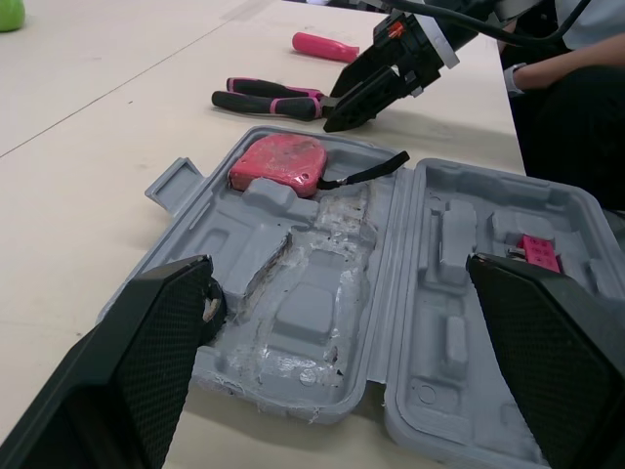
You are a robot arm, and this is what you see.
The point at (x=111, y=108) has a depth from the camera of 36.0 centimeters.
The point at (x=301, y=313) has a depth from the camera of 18.9 centimeters.
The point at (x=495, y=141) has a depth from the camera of 34.8 centimeters.
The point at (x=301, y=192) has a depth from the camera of 25.2 centimeters.
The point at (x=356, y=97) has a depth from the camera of 32.1 centimeters.
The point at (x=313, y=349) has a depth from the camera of 17.7 centimeters.
